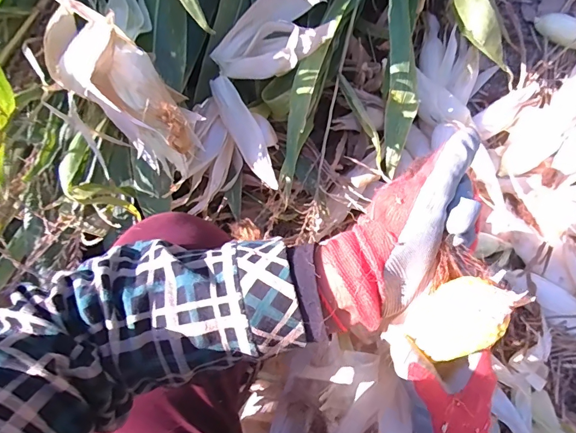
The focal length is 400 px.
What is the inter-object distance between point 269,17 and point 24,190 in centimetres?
42.6

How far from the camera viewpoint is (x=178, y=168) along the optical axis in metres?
0.546

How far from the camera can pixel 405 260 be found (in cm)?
24.1

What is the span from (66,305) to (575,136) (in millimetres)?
859

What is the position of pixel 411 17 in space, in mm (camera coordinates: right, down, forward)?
(214, -341, 681)

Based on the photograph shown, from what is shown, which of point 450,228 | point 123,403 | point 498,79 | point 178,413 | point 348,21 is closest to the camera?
point 450,228

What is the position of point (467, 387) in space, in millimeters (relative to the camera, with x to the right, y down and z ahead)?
(134, 127, 280)

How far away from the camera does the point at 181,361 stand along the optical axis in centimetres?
25.7

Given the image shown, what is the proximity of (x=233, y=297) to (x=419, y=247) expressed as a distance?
0.119m

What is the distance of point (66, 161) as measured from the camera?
50.7 centimetres

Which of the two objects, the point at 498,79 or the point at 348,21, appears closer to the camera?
the point at 348,21

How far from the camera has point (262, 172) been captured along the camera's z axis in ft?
1.884

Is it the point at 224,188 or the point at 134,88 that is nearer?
the point at 134,88

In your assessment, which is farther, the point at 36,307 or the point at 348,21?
the point at 348,21

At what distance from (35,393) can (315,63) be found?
533 mm

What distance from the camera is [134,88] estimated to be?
50.0 centimetres

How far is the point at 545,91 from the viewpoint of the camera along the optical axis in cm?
79.4

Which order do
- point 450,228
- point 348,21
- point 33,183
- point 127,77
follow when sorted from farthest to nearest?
point 348,21 > point 33,183 > point 127,77 > point 450,228

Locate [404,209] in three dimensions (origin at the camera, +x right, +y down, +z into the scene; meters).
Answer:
(0.073, -0.004, 0.242)

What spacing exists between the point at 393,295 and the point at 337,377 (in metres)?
0.233

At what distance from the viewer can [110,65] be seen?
485mm

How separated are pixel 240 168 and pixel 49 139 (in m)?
0.251

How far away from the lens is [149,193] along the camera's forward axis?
1.862 ft
